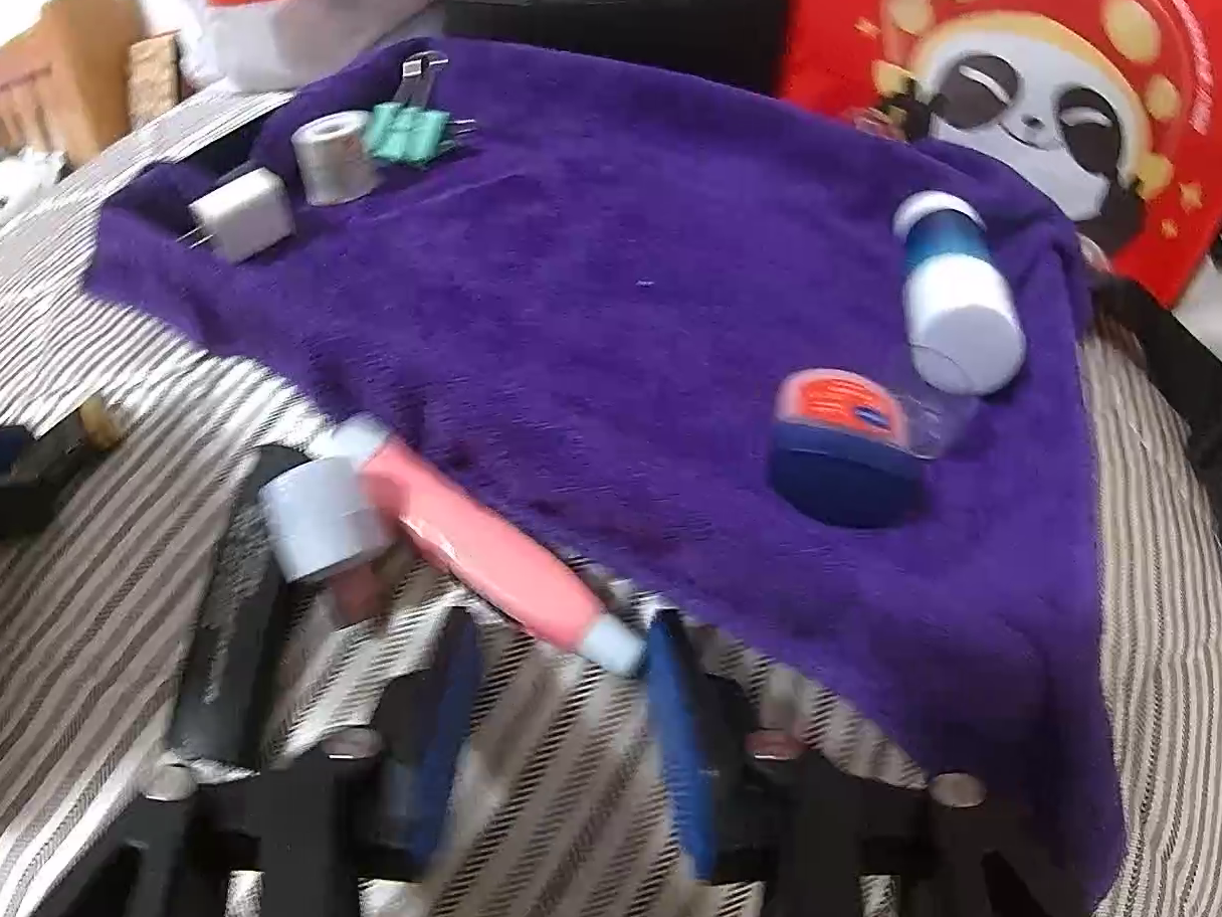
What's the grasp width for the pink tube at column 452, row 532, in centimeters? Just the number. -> 1.5
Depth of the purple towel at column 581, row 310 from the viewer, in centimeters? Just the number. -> 18.2
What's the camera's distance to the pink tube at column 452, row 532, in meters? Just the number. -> 0.127
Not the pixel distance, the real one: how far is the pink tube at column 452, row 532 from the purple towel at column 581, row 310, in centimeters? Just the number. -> 8.7
